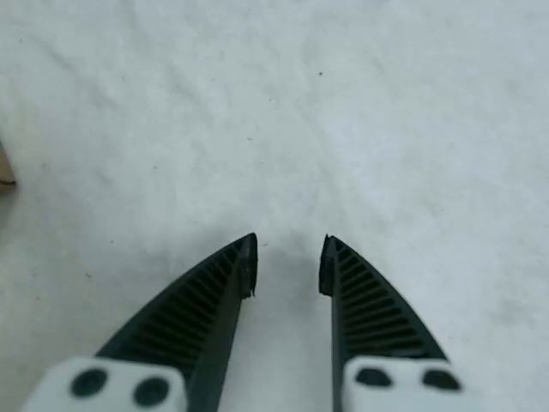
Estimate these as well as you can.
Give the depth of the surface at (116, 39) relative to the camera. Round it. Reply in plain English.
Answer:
The estimated depth of the surface at (116, 39) from the camera is 15 centimetres.
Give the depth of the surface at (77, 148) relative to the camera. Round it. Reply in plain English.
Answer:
The estimated depth of the surface at (77, 148) from the camera is 15 centimetres.
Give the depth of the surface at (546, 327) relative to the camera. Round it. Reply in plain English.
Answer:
The estimated depth of the surface at (546, 327) from the camera is 14 centimetres.
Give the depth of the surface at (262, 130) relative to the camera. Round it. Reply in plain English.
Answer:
The estimated depth of the surface at (262, 130) from the camera is 15 centimetres.
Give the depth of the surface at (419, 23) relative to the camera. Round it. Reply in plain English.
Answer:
The estimated depth of the surface at (419, 23) from the camera is 15 centimetres.
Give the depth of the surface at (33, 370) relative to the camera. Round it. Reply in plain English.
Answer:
The estimated depth of the surface at (33, 370) from the camera is 15 centimetres.
